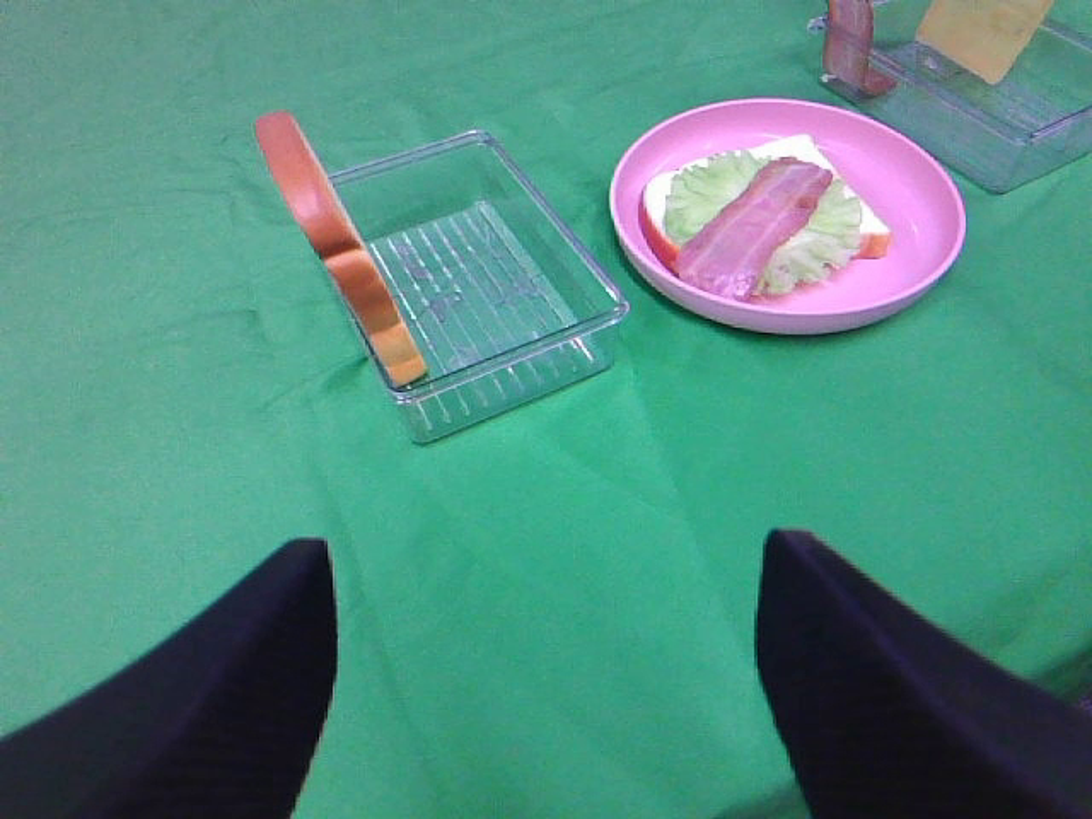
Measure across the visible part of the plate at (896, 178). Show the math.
Physical span: about 20.7 cm
Edges: (613, 215), (964, 215)
Span in the image = 964 - 613 = 351 px
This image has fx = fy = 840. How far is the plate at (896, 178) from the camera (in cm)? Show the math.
Distance from the camera = focal length * physical span / span in the image = 840 * 20.7 / 351 = 49.5 cm
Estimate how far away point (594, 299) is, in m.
0.467
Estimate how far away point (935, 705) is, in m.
0.075
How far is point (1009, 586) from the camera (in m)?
0.381
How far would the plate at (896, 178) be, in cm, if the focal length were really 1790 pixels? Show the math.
Distance from the camera = focal length * physical span / span in the image = 1790 * 20.7 / 351 = 105.6 cm
